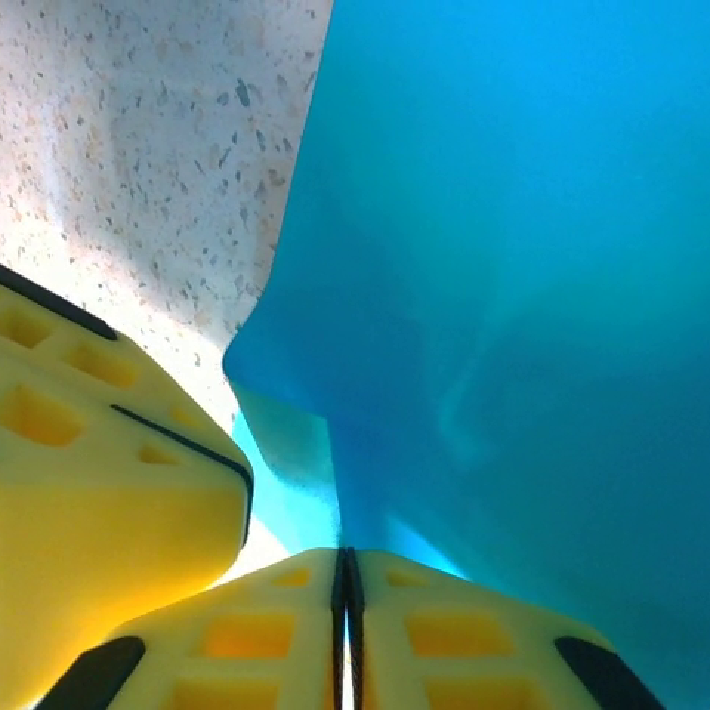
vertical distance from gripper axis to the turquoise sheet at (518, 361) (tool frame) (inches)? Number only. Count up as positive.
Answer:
1.4
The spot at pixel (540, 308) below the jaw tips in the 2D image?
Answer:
no
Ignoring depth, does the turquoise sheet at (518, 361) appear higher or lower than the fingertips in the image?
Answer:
higher
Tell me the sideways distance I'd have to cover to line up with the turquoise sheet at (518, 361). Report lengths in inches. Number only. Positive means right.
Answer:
0.9
